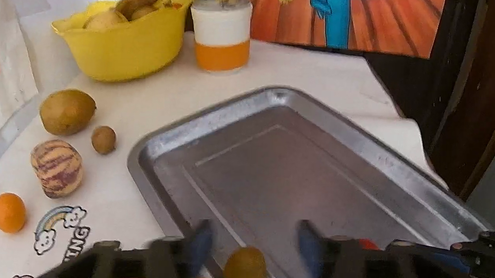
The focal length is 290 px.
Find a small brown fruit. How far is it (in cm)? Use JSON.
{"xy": [245, 269], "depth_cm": 15.4}
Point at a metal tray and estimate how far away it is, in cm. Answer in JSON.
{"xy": [351, 166], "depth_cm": 24.9}
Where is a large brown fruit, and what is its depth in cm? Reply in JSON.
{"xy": [67, 112], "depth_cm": 25.5}
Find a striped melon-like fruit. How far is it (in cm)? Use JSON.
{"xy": [56, 169], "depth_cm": 19.1}
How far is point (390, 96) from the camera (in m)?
0.367
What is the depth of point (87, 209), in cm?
20.8
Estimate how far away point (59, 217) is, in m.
0.199
